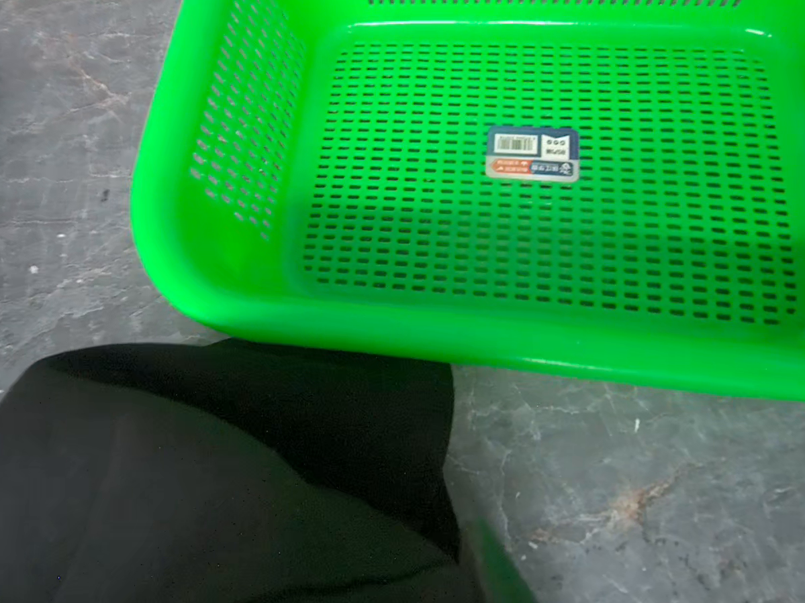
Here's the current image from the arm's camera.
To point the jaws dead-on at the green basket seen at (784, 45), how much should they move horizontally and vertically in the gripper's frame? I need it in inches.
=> right 9.1 in / up 3.3 in
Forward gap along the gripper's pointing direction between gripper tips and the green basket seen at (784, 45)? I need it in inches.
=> about 9.2 in
